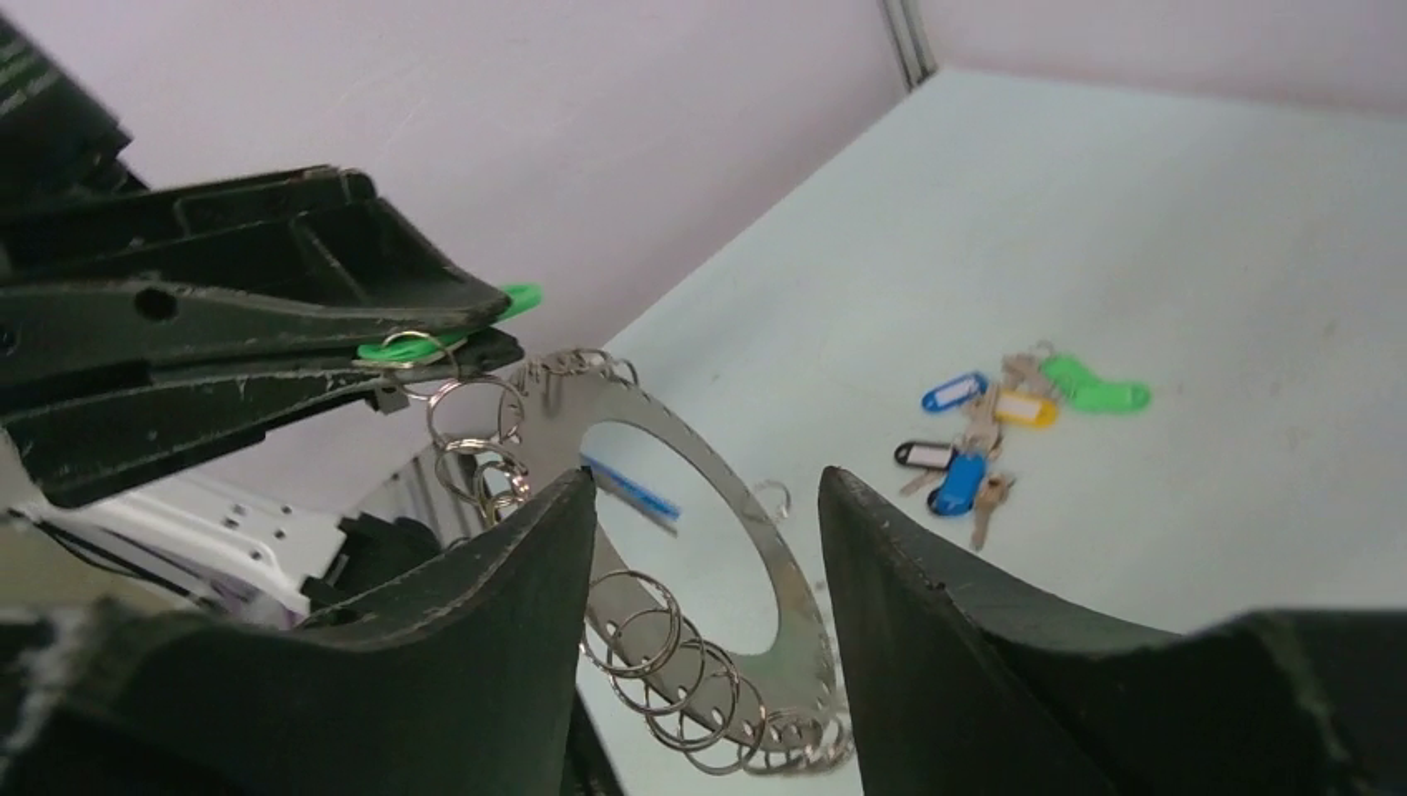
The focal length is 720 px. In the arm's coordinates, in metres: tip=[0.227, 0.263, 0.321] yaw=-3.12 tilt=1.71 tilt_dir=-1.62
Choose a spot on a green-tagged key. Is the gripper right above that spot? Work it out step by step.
Green-tagged key: at (1097, 397)
Spot straight below the gripper: below the image
Offset right in the image ≈ 0.144 m
Offset up in the image ≈ 0.248 m
Image right, in the arm's axes = (cos(yaw), sin(yaw)) = (cos(-3.12), sin(-3.12)) = (-1.000, -0.022)
Image up, in the arm's axes = (-sin(yaw), cos(yaw)) = (0.022, -1.000)
Move = offset right × image right + offset up × image up = 0.144 × (-1.000, -0.022) + 0.248 × (0.022, -1.000) = (-0.139, -0.251) m
New position = tip + move = (0.227, 0.263) + (-0.139, -0.251) = (0.088, 0.012) m
Length of the move = √((-0.139)² + (-0.251)²) = 0.287 m
Lined up (within 0.02 m)? 0.287 ≥ 0.02, so no
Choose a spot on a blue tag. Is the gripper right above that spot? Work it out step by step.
Blue tag: at (964, 388)
Spot straight below the gripper: below the image
Offset right in the image ≈ 0.069 m
Offset up in the image ≈ 0.294 m
Image right, in the arm's axes = (cos(yaw), sin(yaw)) = (cos(-3.12), sin(-3.12)) = (-1.000, -0.022)
Image up, in the arm's axes = (-sin(yaw), cos(yaw)) = (0.022, -1.000)
Move = offset right × image right + offset up × image up = 0.069 × (-1.000, -0.022) + 0.294 × (0.022, -1.000) = (-0.063, -0.296) m
New position = tip + move = (0.227, 0.263) + (-0.063, -0.296) = (0.164, -0.033) m
Length of the move = √((-0.063)² + (-0.296)²) = 0.303 m
Lined up (within 0.02 m)? 0.303 ≥ 0.02, so no
